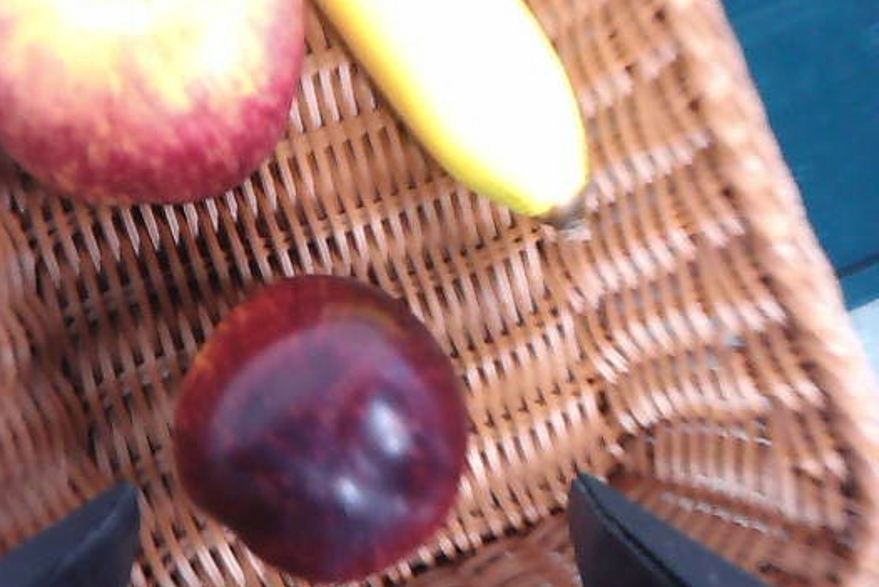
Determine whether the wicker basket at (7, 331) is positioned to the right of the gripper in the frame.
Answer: no
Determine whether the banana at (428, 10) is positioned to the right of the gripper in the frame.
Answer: yes
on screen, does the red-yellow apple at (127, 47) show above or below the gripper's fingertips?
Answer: above
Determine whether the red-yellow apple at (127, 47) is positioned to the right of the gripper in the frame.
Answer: no
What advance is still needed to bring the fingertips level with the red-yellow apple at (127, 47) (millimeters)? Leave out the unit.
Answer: 34
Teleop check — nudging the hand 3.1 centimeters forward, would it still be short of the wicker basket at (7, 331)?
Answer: yes
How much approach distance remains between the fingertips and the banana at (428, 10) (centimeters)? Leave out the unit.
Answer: 7.6
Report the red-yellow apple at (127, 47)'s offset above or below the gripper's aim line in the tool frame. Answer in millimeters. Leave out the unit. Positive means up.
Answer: 68
